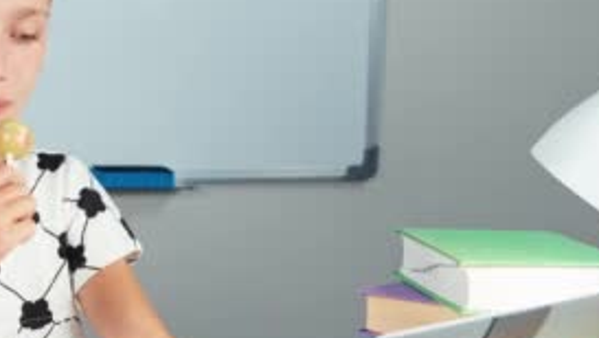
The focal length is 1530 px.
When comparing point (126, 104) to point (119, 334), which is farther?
point (126, 104)

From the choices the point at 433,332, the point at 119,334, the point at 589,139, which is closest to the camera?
the point at 433,332

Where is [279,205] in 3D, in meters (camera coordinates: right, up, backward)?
(-0.04, -0.07, -2.83)

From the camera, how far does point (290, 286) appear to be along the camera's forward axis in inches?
113

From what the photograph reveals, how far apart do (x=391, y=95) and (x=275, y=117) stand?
0.24 meters

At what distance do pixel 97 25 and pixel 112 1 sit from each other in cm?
5

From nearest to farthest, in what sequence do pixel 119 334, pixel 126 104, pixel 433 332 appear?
1. pixel 433 332
2. pixel 119 334
3. pixel 126 104

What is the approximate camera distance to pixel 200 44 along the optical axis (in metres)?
2.73

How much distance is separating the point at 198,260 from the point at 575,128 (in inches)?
69.6

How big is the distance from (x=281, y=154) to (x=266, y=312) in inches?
11.7

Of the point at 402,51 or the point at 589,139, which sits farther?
the point at 402,51

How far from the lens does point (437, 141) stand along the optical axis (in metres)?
2.97

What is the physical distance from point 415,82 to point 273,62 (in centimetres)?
30

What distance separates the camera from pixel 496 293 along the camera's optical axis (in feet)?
4.17

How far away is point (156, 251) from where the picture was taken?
272 cm

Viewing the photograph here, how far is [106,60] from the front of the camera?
8.65ft

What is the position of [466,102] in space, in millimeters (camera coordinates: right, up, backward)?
(320, 129, -2991)

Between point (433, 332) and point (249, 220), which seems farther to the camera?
point (249, 220)

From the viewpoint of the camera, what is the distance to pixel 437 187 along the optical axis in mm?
2979

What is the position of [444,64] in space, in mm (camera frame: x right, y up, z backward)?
(275, 199, -2960)

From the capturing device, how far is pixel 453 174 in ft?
9.81

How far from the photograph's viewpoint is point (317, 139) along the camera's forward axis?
2857 millimetres

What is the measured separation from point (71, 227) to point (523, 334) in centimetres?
65
